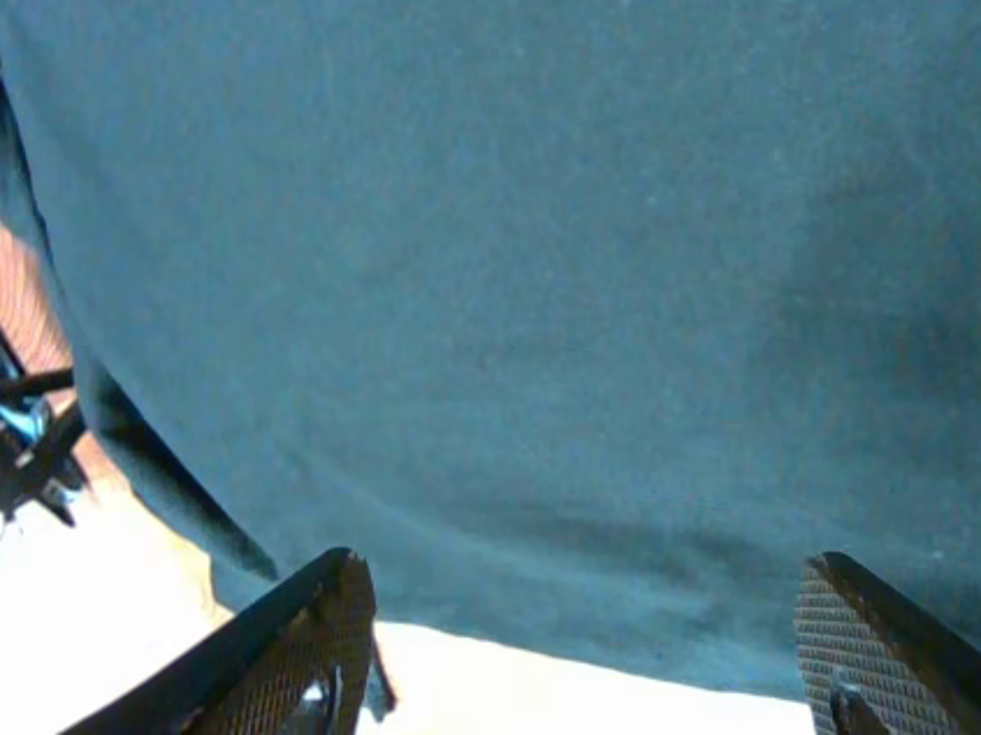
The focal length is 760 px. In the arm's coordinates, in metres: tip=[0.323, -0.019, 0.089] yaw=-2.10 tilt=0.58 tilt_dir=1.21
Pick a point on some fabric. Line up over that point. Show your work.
Fabric: at (613, 205)
Going straight down, the gripper lands at: (829, 284)
Offset right in the picture ≈ -0.058 m
Offset up in the picture ≈ 0.006 m
Picture right, in the arm's axes = (cos(yaw), sin(yaw)) = (cos(-2.10), sin(-2.10)) = (-0.505, -0.863)
Picture up, in the arm's axes = (-sin(yaw), cos(yaw)) = (0.863, -0.505)
Move = offset right * picture right + offset up * picture up = -0.058 * (-0.505, -0.863) + 0.006 * (0.863, -0.505) = (0.034, 0.047) m
New position = tip + move = (0.323, -0.019) + (0.034, 0.047) = (0.357, 0.028) m
Distance to move = sqrt(0.034^2 + 0.047^2) = 0.058 m
Lined up before the move (within 0.02 m)? 0.058 >= 0.02, so no
